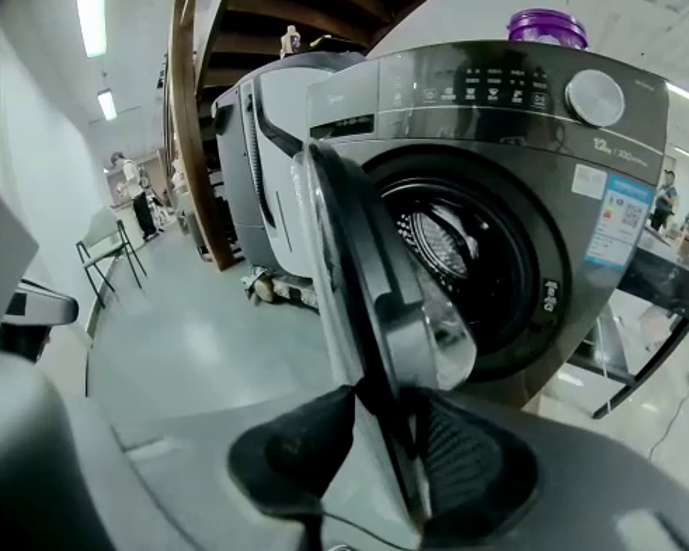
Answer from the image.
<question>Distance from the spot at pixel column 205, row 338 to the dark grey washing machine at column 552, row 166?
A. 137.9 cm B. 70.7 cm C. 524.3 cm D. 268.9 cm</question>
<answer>A</answer>
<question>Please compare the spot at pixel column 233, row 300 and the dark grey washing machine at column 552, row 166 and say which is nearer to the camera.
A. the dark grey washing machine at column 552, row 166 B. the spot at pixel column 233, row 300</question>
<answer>A</answer>
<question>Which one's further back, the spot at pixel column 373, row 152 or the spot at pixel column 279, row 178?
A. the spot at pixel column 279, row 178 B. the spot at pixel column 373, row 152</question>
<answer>A</answer>
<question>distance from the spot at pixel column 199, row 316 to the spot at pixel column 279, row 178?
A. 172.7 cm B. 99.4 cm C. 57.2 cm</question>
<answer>B</answer>
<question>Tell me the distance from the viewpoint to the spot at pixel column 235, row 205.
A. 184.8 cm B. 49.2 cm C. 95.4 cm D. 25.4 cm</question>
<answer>C</answer>
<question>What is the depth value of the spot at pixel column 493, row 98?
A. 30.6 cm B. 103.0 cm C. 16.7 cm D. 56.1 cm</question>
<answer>C</answer>
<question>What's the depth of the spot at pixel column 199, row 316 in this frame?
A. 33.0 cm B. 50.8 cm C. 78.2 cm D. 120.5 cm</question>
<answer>D</answer>
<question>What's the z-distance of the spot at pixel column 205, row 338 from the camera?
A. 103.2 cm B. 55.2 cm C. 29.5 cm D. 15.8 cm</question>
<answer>A</answer>
